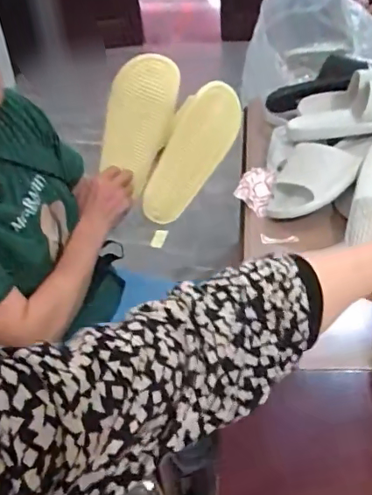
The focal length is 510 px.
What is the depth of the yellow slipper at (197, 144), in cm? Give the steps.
Edge pixels: (225, 83), (161, 225)
Actual span across the line of sight: about 27.4 cm
Apparent span = sqrt((225 - 161)^2 + (225 - 83)^2) = 156 px
Depth = focal length * actual span / apparent span = 510 * 27.4 / 156 = 89.6 cm
